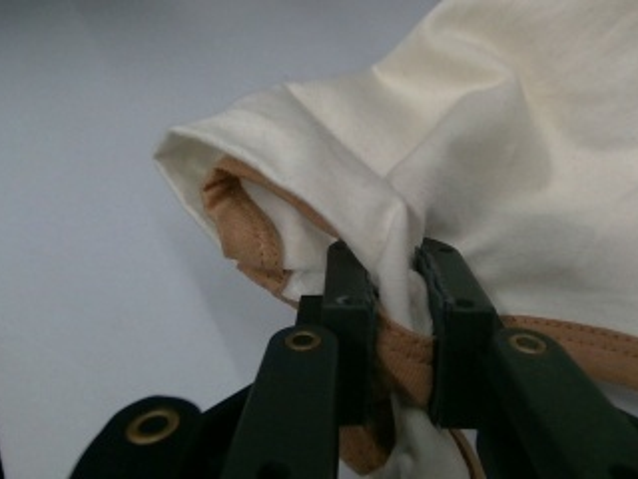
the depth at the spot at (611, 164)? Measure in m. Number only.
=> 0.110
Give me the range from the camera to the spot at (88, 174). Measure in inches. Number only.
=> 6.4
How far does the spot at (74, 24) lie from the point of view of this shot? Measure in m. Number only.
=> 0.204
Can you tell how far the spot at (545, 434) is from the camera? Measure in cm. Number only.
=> 4.9
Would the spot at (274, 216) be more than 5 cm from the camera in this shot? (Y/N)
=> Y
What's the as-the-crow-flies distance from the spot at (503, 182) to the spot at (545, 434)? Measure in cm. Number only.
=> 7.9
